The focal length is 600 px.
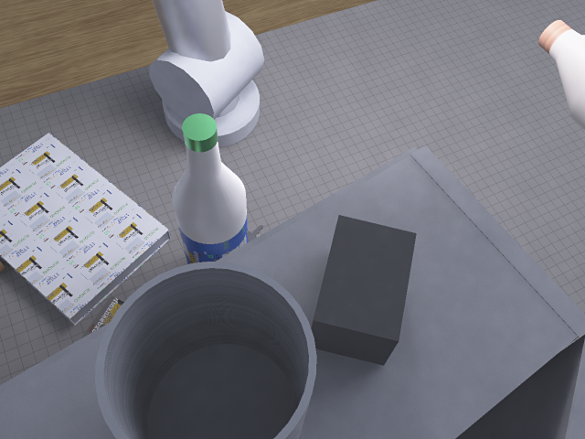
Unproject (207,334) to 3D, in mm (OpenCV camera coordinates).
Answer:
(-44, 60, 316)

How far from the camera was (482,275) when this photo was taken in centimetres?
36.5

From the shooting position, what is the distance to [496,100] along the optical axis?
966mm

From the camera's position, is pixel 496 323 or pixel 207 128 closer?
pixel 496 323

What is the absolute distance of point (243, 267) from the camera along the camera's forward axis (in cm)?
24.9

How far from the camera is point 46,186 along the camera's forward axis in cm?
81.9

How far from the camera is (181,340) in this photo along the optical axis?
0.308 meters

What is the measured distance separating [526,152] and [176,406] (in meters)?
0.761

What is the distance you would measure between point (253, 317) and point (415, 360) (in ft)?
0.346

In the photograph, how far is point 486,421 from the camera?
0.487 metres

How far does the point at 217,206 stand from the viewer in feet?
1.972

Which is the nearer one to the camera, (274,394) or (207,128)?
(274,394)

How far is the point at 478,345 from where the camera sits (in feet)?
1.125

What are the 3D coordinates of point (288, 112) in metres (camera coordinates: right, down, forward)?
(-0.006, -0.165, 0.931)

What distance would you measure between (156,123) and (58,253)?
25.0 centimetres

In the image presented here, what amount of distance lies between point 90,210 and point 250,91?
11.37 inches

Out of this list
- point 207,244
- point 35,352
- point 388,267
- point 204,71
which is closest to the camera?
point 388,267

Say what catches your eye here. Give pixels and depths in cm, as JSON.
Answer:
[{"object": "block", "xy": [364, 290], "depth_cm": 31.1}, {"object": "book", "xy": [61, 226], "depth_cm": 79.0}, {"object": "bottle", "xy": [208, 197], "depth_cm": 59.2}]
